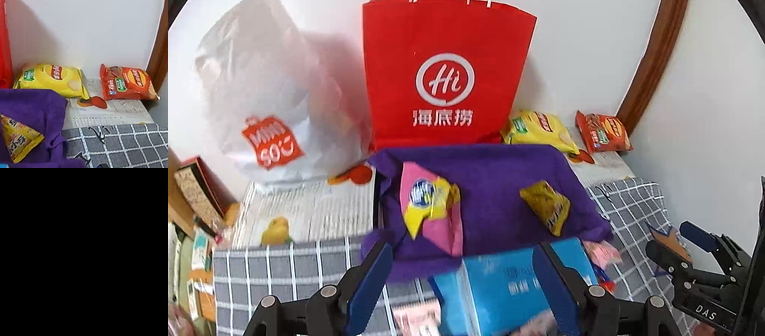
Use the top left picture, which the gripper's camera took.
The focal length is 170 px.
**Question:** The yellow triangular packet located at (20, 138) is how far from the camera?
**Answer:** 9.8 in

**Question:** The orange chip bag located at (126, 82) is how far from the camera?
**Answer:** 19.1 in

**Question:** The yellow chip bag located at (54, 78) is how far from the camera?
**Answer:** 16.5 in

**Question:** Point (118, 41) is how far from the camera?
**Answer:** 19.8 in

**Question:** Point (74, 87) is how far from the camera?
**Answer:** 16.8 in

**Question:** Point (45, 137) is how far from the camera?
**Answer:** 10.9 in

